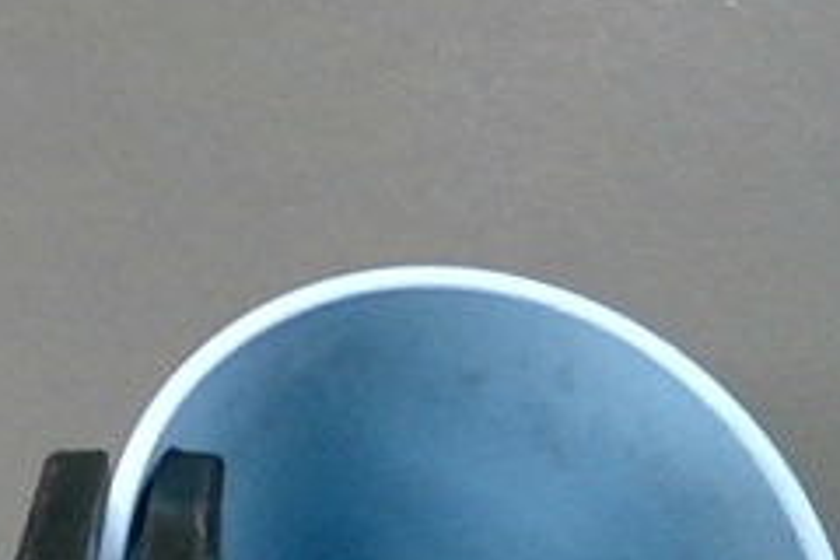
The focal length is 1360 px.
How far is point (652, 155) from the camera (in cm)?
28.6
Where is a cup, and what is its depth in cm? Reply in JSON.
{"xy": [463, 449], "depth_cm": 18.5}
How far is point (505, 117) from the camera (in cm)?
28.6
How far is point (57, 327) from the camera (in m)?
0.264
